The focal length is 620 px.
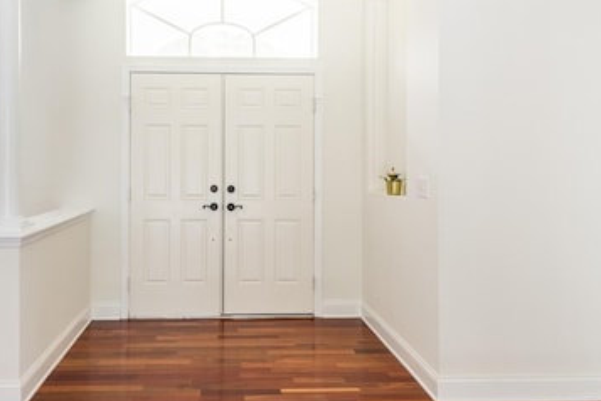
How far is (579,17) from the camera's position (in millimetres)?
3447

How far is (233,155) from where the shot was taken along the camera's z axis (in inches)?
207

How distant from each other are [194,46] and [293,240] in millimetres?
1887

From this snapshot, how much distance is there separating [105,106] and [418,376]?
3.25m

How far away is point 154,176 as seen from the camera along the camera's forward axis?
5.18 meters

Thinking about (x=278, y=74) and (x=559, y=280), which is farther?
(x=278, y=74)

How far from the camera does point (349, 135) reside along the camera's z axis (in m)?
5.32

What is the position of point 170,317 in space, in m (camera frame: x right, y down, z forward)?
(-1.11, 0.99, 5.21)

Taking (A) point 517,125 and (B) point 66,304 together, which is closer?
(A) point 517,125

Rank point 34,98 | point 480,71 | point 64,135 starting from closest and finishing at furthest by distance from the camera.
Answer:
1. point 480,71
2. point 34,98
3. point 64,135

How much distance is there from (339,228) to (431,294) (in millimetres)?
1875

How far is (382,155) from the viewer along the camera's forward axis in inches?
198

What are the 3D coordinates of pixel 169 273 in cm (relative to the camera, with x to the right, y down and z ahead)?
(-113, 62, 522)

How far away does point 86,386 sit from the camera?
11.6ft

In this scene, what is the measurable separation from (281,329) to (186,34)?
8.59 ft

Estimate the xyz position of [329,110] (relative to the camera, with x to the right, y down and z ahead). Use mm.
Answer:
(239, -776, 5291)

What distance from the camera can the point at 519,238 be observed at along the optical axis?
11.3 feet

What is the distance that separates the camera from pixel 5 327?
126 inches

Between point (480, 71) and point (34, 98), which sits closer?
point (480, 71)

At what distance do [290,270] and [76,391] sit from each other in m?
2.29

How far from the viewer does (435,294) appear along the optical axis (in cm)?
349

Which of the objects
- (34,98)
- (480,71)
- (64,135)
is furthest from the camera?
(64,135)

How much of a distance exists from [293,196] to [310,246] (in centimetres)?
46
